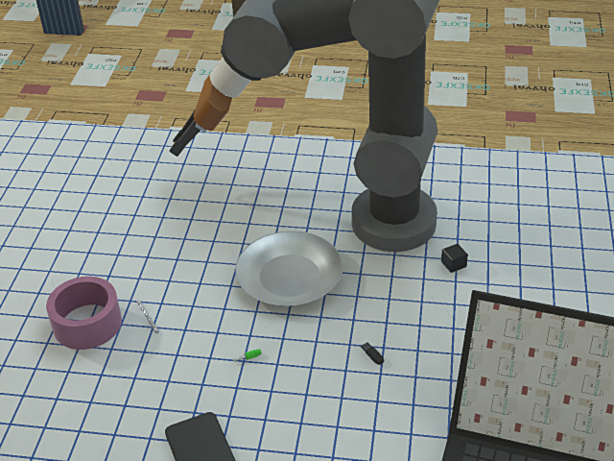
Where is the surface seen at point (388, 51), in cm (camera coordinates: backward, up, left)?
(-128.0, 23.5, -10.7)

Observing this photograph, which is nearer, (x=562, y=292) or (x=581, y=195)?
(x=562, y=292)

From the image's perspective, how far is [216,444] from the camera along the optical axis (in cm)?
123.5

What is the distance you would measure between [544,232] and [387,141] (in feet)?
1.07

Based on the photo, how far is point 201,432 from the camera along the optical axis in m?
1.25

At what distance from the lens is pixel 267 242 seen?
1.50 m

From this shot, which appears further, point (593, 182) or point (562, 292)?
point (593, 182)

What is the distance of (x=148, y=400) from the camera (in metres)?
1.30

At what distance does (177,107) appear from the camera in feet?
9.45

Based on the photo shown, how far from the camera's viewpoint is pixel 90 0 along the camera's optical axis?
133.46 inches

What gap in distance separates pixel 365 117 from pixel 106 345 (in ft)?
5.18

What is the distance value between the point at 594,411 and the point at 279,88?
1928mm

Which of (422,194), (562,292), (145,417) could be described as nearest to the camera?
(145,417)

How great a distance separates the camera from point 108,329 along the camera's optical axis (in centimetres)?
137.4

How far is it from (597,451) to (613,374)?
0.339 ft

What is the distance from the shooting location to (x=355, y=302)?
142.6 centimetres

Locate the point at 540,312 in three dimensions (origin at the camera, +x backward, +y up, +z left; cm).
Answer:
(-116.0, -9.8, -27.9)
